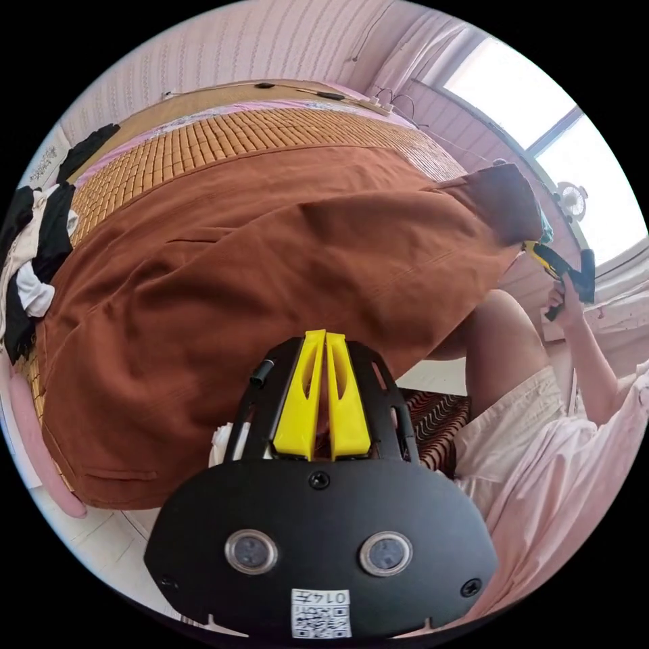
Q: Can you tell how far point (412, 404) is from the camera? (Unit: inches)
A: 17.6 inches.
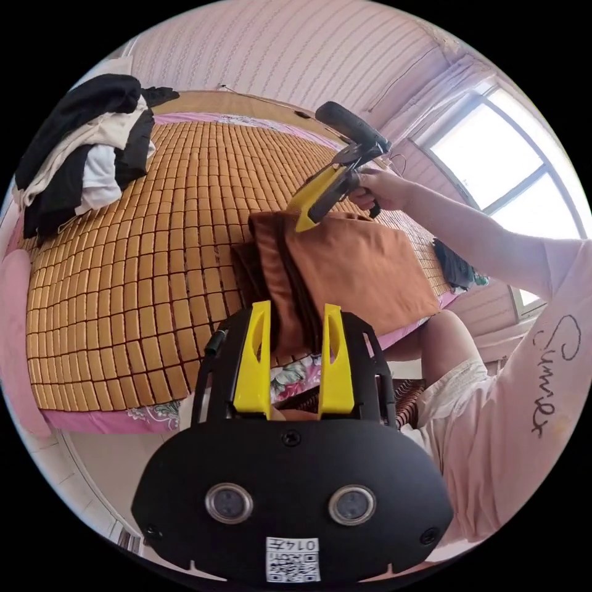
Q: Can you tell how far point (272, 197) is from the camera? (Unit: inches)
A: 14.4 inches.
